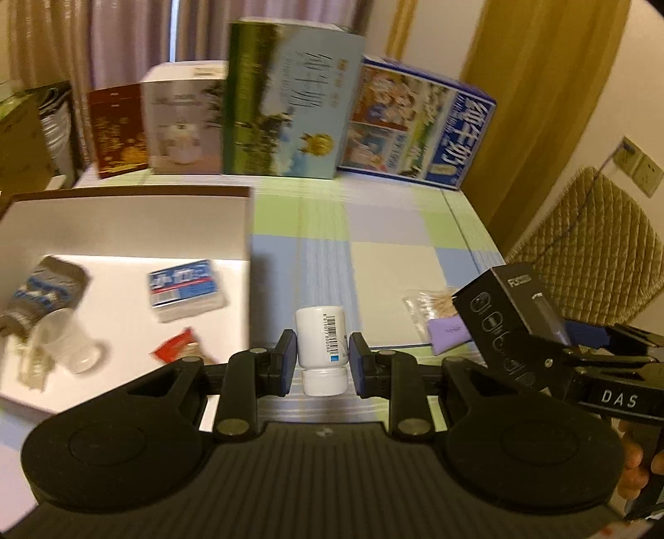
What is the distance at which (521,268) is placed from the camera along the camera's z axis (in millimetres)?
203

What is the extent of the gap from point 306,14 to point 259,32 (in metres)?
0.998

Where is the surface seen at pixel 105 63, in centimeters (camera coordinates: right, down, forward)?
(-100.4, -90.8, 91.0)

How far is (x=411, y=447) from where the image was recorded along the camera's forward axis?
2.07 inches

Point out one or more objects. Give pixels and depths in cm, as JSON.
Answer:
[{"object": "small white bottle", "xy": [321, 343], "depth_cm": 14.4}, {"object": "open box", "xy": [125, 216], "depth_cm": 30.5}]

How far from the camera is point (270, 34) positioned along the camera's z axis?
33.8 centimetres

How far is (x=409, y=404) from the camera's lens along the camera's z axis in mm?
69

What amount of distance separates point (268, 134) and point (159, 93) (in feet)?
0.640

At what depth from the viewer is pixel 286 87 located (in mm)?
409

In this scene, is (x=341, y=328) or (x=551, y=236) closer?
(x=341, y=328)

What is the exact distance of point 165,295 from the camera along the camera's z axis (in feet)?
0.997

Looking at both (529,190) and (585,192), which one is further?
(529,190)

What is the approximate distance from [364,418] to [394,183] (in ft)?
1.486

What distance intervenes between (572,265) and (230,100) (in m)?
0.923

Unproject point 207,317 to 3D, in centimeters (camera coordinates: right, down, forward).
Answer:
(-13.4, 6.4, 33.0)

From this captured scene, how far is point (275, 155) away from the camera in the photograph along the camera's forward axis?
50.3 centimetres

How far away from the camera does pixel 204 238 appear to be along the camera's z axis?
1.156 ft

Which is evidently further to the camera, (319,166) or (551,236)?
(551,236)
